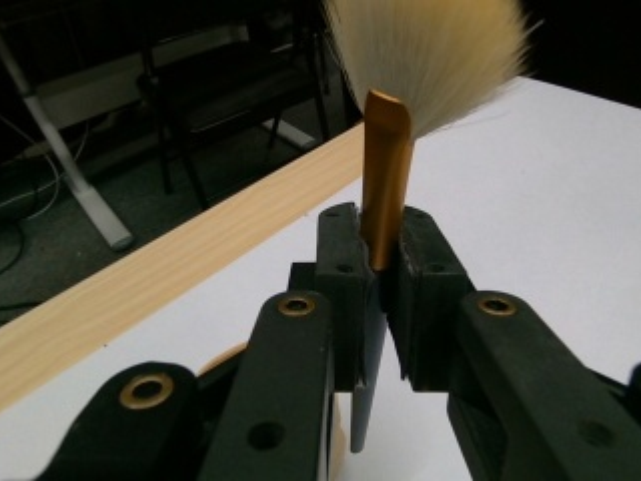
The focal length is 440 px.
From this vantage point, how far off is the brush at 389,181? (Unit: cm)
8.7 centimetres
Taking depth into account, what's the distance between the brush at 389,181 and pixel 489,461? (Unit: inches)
2.1 inches
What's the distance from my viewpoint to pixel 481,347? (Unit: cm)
6.5 centimetres
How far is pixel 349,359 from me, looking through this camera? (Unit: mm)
85 millimetres
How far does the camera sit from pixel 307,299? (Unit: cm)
7.5 centimetres
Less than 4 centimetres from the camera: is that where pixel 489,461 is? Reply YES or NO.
NO
